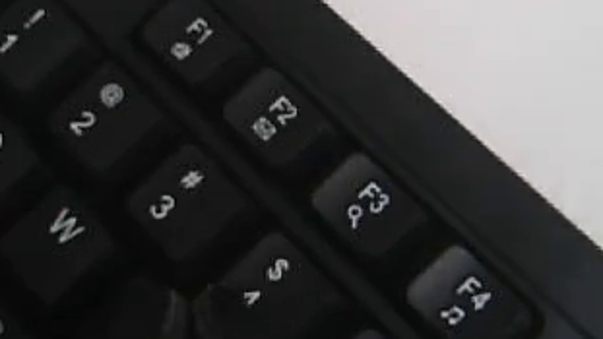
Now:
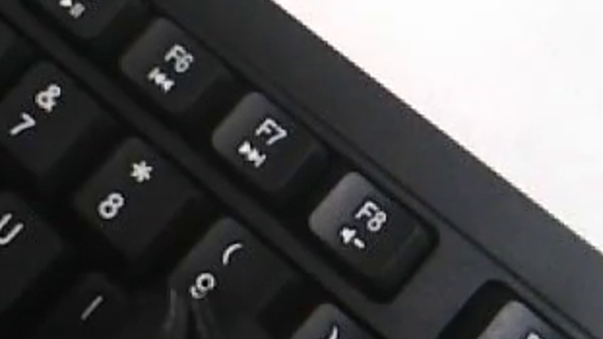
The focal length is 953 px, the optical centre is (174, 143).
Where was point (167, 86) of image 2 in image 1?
out of view
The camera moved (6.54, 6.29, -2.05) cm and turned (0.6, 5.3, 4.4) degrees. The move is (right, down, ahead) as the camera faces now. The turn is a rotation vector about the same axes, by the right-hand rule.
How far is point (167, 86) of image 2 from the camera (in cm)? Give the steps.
Same point in image 1: out of view, so can't triangulate
Depth: about 14.7 cm
